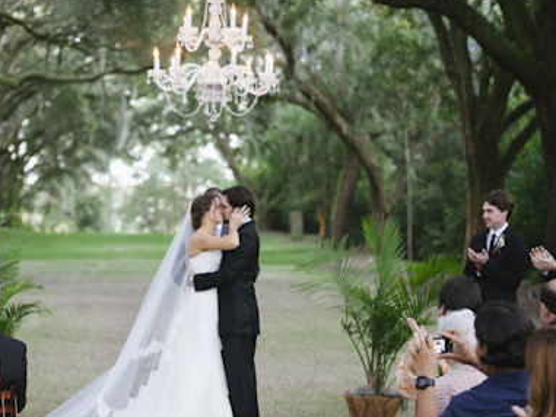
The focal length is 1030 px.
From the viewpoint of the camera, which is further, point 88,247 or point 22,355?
point 88,247

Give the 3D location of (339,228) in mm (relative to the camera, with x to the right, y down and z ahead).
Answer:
(2068, 669, 35032)

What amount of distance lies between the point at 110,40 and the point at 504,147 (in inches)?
423

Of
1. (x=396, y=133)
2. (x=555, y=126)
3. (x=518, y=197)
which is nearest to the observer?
(x=555, y=126)

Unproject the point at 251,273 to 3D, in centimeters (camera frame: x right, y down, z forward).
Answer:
(-20, 50, 788)

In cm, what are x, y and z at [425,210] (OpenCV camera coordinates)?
(483, 8, 3419)

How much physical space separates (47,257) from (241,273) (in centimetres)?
2893

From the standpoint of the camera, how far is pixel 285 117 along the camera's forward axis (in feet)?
142

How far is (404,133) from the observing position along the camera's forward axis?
31.3 metres

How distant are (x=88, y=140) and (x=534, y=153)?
27596 mm

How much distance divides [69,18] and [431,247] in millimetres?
13661

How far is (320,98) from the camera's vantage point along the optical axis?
27.8 m

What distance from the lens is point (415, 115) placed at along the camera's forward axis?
96.8ft

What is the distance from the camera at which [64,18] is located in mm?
28918

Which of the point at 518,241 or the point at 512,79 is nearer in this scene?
the point at 518,241

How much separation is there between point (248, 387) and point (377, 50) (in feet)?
65.7

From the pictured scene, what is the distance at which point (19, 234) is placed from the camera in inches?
1843

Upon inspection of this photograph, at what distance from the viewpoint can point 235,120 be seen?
4127cm

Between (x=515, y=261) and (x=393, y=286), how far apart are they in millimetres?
1156

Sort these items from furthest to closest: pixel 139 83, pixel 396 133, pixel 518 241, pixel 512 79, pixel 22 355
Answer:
pixel 139 83, pixel 396 133, pixel 512 79, pixel 518 241, pixel 22 355

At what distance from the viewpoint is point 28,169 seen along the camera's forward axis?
174 feet

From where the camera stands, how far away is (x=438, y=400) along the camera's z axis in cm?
436
